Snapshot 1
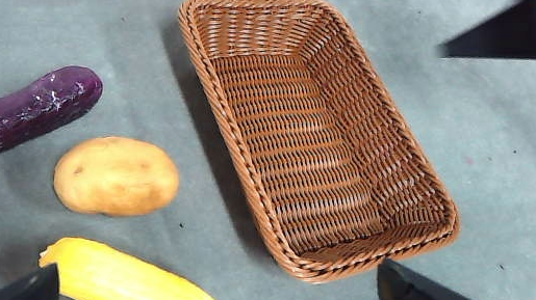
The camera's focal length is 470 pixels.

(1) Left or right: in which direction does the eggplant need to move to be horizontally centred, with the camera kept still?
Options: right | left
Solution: right
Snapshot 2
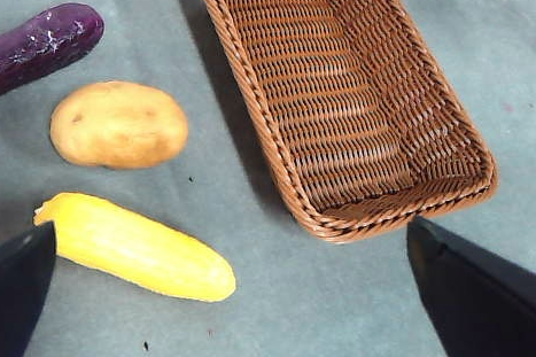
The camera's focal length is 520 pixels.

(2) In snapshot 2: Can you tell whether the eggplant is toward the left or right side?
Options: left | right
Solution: left
